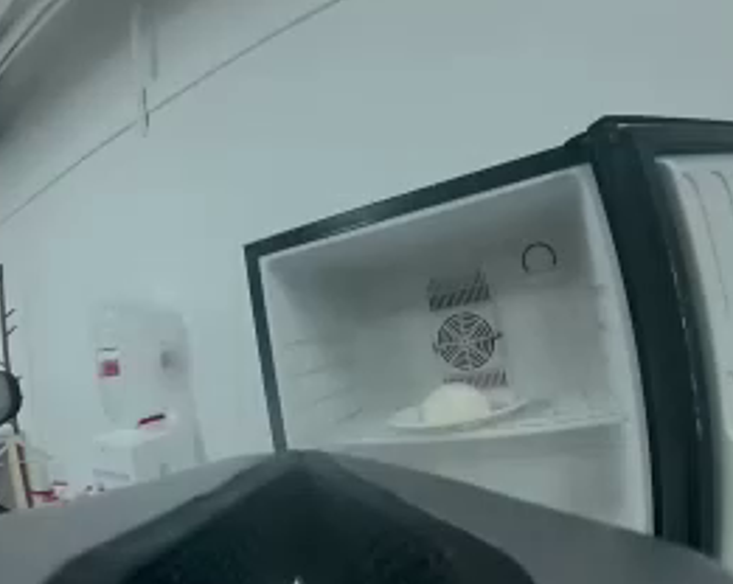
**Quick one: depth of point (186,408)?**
Point (186,408) lies at roughly 146.8 centimetres from the camera.

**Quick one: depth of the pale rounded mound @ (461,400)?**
The pale rounded mound @ (461,400) lies at roughly 50.1 centimetres from the camera.

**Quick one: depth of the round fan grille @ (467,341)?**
The round fan grille @ (467,341) lies at roughly 60.3 centimetres from the camera.

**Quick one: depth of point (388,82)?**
Point (388,82) lies at roughly 114.7 centimetres from the camera.

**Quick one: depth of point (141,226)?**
Point (141,226) lies at roughly 155.5 centimetres from the camera.

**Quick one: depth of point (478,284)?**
Point (478,284) lies at roughly 60.5 centimetres from the camera.

